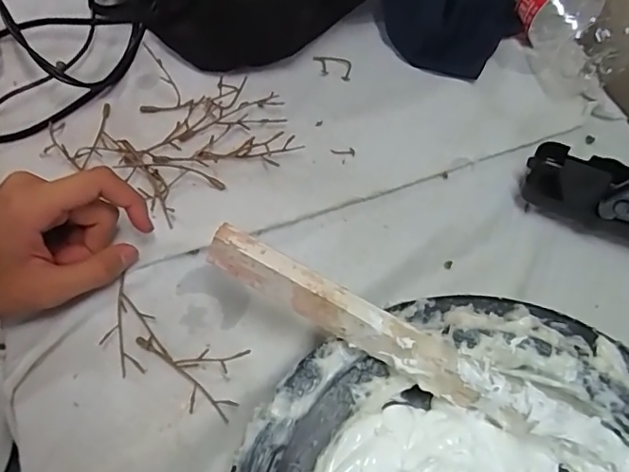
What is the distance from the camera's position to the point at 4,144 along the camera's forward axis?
1.399 feet

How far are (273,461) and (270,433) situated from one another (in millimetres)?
14

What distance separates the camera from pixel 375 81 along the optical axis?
447mm

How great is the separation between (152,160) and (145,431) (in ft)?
0.63

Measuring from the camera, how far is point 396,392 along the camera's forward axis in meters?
0.30

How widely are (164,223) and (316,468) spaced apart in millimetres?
201

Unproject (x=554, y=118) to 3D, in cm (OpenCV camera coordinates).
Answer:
(19.2, -9.3, 41.9)

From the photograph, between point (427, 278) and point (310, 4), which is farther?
point (310, 4)

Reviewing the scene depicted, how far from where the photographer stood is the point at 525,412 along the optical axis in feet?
0.88

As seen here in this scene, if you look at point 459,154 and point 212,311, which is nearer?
point 212,311

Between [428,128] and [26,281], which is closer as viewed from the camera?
[26,281]

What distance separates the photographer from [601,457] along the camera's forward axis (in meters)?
0.26

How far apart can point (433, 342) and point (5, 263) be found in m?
0.26

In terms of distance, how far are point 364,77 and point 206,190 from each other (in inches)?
6.61

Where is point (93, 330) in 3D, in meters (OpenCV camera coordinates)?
(-0.145, 0.062, 0.351)

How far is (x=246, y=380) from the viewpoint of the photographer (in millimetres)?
331

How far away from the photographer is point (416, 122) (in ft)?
1.38

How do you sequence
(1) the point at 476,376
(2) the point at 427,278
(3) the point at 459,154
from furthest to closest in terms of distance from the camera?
(3) the point at 459,154 > (2) the point at 427,278 > (1) the point at 476,376

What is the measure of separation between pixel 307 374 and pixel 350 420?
1.33 inches

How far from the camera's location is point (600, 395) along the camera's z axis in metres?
0.29

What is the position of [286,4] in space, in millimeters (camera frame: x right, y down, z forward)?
(-22, -180, 413)

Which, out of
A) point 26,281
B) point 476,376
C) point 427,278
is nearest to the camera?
point 476,376

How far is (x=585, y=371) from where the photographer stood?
0.29 m
